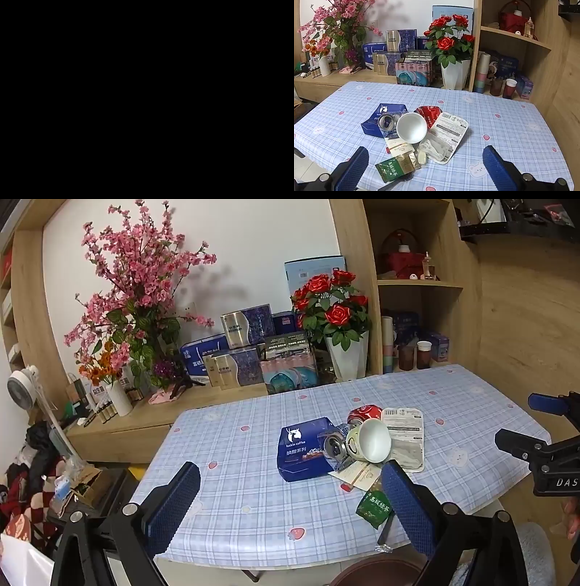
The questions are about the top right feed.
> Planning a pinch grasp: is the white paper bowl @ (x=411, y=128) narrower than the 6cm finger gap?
No
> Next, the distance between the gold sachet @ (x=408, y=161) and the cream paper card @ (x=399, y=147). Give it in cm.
I'd say 5.5cm.
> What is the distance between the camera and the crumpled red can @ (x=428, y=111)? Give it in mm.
It's roughly 511mm from the lens.
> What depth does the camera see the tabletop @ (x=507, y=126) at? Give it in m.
Estimated at 0.506m.
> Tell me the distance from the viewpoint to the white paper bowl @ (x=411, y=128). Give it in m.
The white paper bowl @ (x=411, y=128) sits about 0.402m away.
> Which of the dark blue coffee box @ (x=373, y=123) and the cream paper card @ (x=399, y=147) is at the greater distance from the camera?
The dark blue coffee box is deeper.
